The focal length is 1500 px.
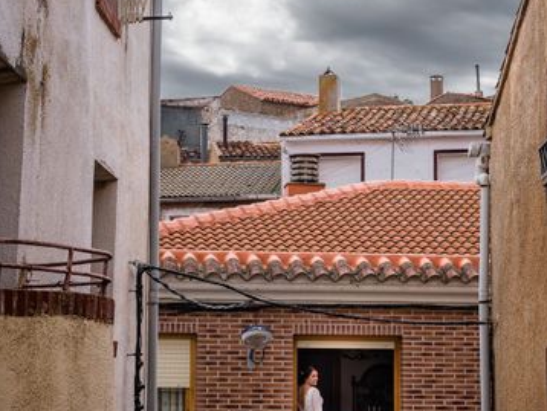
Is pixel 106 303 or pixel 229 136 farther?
pixel 229 136

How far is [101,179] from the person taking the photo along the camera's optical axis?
13.6m

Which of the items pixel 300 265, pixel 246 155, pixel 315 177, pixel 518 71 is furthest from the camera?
pixel 246 155

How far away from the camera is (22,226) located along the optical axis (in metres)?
9.61

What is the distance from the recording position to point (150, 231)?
15.7 metres

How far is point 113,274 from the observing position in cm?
1359

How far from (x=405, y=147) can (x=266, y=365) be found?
23075 millimetres

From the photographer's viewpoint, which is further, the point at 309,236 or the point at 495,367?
the point at 309,236

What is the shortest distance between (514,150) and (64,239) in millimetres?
5118

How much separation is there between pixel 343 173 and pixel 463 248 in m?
21.7

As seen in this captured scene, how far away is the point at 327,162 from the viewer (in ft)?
140

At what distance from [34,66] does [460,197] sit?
13995 millimetres

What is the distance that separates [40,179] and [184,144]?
159 ft

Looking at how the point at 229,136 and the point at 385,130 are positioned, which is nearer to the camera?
the point at 385,130

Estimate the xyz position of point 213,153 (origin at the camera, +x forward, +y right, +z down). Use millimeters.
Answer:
(55202, -2228, -1918)

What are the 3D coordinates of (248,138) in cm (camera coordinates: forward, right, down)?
(6106, -103, -275)

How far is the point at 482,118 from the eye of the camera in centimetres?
4189

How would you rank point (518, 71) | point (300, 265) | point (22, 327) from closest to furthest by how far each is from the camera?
point (22, 327)
point (518, 71)
point (300, 265)

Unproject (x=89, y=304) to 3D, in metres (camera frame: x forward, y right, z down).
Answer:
(8.93, -1.10, 0.59)

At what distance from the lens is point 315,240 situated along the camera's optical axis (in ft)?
70.4

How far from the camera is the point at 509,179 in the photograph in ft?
48.1

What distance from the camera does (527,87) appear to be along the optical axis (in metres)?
13.4

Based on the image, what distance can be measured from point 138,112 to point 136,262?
149 cm
